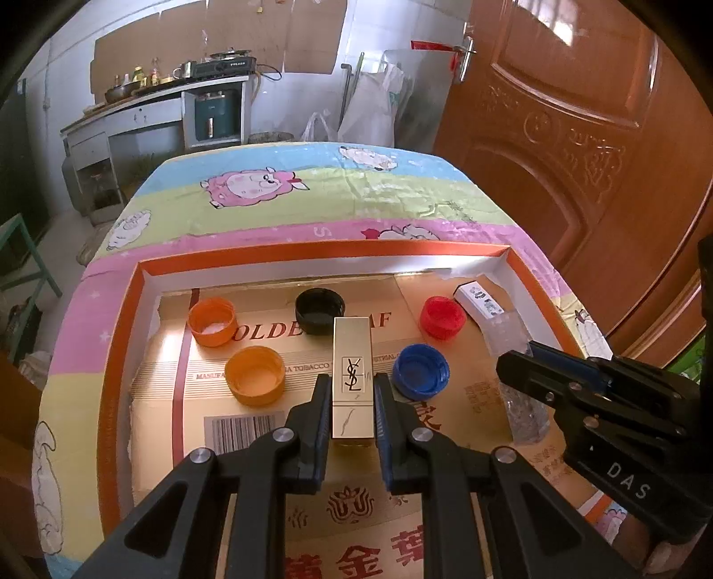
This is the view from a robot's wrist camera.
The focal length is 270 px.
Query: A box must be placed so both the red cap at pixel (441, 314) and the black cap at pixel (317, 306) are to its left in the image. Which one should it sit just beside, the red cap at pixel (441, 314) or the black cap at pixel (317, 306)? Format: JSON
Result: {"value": "the red cap"}
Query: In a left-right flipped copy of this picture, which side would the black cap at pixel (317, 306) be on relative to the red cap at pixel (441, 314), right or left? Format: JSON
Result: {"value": "right"}
